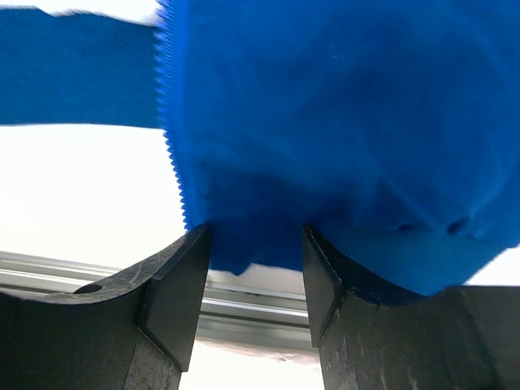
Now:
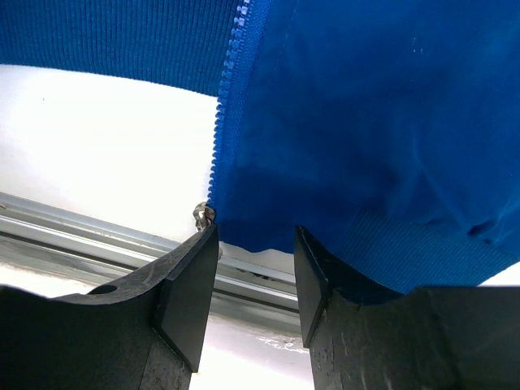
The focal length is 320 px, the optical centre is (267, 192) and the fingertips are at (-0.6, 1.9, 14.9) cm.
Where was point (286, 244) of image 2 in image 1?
[271, 258]
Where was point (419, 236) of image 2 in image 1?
[397, 242]
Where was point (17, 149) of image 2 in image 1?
out of view
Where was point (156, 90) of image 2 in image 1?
[99, 131]
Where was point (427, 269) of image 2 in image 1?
[413, 274]
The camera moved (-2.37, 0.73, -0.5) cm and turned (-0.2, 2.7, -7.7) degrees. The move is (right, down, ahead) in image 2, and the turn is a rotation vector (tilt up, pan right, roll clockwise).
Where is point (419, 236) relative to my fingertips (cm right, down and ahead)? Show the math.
Same point in image 1: (397, 242)
Lens distortion: small
Corrected for the turn = (397, 242) rotated by (0.2, -2.7, 7.7) degrees = (372, 256)
Parallax in x = 372 - 419 = -47 px
Pixels from centre = 372 - 267 = 105 px
Depth = (focal length * move right - pixels from centre * move ahead) / parallax = (320 * (-2.37) - 105 * (-0.5)) / (-47) = (-758.4 - (-52.5)) / (-47) = -705.9 / (-47) = 15.0 cm
Right of the camera = (x - centre x) * depth / focal length = (419 - 267) * 15.0 / 320 = 7.1 cm
Down from the camera = (y - centre y) * depth / focal length = (236 - 192) * 15.0 / 320 = 2.1 cm
Offset = (right, down, depth) - fingertips = (7.1, 2.1, 15.0) - (-0.6, 1.9, 14.9) = (7.7, 0.2, 0.1) cm
Would the fingertips close on that exact spot? no
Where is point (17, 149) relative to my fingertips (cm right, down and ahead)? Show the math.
Same point in image 1: out of view, so can't triangulate
Depth by eye: about 14.2 cm
Right of the camera: about -11.3 cm
Down from the camera: about -2.0 cm
Offset = (right, down, depth) - fingertips = (-11.3, -2.0, 14.2) - (-0.6, 1.9, 14.9) = (-10.7, -3.9, -0.7) cm
Would the fingertips close on that exact spot? no
